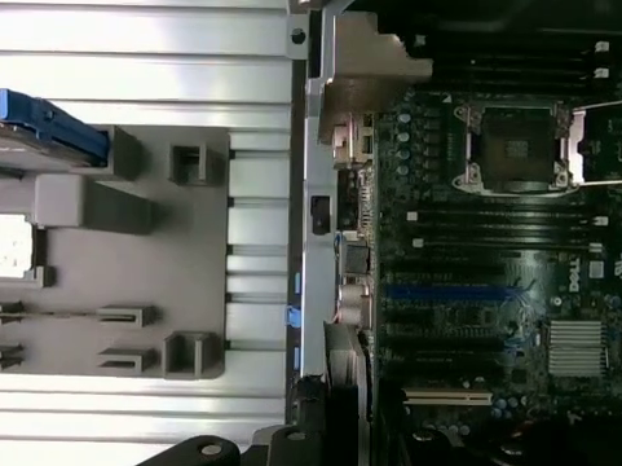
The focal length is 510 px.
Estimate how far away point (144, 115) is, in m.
0.424
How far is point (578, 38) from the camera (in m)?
0.402
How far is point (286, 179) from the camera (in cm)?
42.2
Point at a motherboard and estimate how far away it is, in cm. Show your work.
Location: (532, 276)
Opposite edges: (523, 97), (537, 418)
Size in pixels = √((537 − 523)² + (418 − 97)²) = 321 px
True size ≈ 25.7 cm
Depth = focal length × true size ÷ size in pixels = 510 × 25.7 ÷ 321 = 40.8 cm
